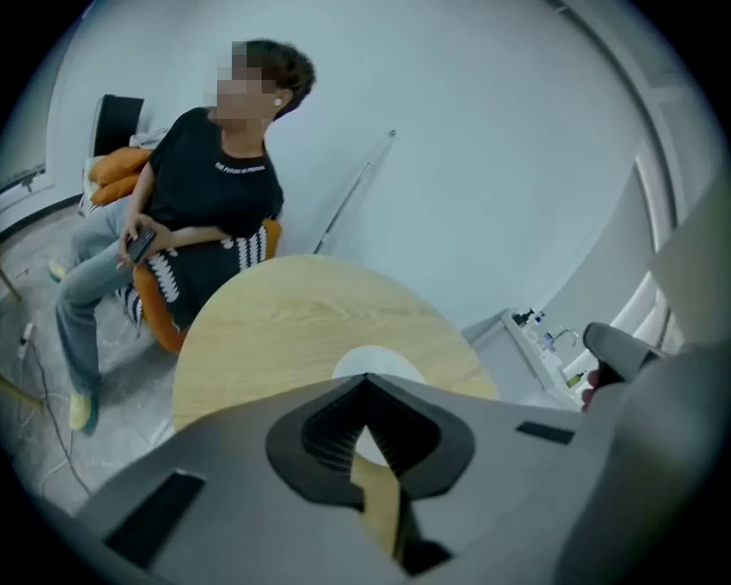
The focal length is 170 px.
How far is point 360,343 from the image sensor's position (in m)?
0.243

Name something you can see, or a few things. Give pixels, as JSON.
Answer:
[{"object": "plate", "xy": [372, 363]}]

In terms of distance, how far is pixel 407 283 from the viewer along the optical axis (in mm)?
834

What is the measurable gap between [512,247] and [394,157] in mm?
662

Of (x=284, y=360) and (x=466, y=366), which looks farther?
(x=466, y=366)

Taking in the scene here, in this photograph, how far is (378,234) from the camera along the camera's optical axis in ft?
2.439

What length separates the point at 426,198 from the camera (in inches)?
24.99

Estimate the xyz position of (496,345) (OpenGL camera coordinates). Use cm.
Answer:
(69.9, -28.9, -76.9)

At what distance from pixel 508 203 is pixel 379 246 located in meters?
0.611

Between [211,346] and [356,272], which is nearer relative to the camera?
[211,346]

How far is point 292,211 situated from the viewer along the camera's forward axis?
74.8cm

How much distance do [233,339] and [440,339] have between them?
38.0 centimetres

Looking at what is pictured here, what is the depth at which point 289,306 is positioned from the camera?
228 millimetres

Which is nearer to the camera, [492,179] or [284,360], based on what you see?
[284,360]

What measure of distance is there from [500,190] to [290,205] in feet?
3.082

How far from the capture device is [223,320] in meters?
0.157

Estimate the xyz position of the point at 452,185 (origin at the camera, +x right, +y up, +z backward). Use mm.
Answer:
(354, 429, -589)

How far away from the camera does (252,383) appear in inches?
5.12
